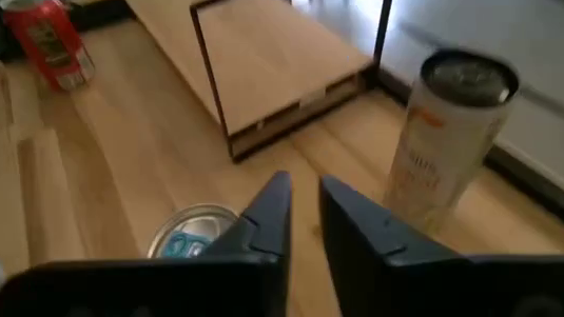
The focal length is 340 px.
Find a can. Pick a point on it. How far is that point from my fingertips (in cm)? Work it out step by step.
Where the fingertips would meet: at (312, 186), depth ≈ 10.9 cm
Can: at (37, 21), depth ≈ 39.3 cm
Ahead = object depth − fingertip depth = 39.3 − 10.9 = 28.4 cm
Right of the fingertips ≈ -29.2 cm
Down from the fingertips ≈ -14.3 cm
Total distance = √(ahead² + right² + down²) = √(28.4² + (-29.2)² + (-14.3)²) = 43.2 cm
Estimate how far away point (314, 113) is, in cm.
40.5
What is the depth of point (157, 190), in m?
0.347
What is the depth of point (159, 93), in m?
0.453
